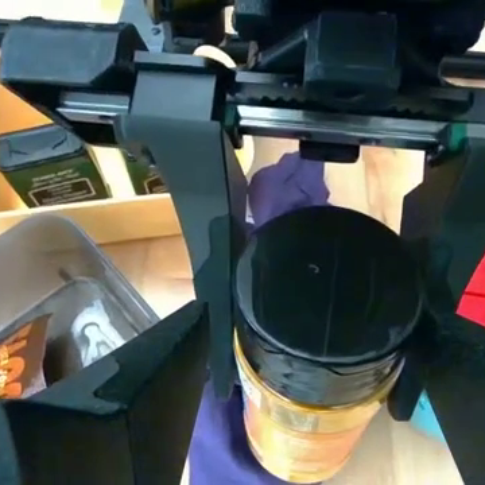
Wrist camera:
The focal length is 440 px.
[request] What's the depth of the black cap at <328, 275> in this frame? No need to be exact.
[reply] 10 centimetres
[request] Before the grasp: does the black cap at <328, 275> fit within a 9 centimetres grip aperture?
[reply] Yes
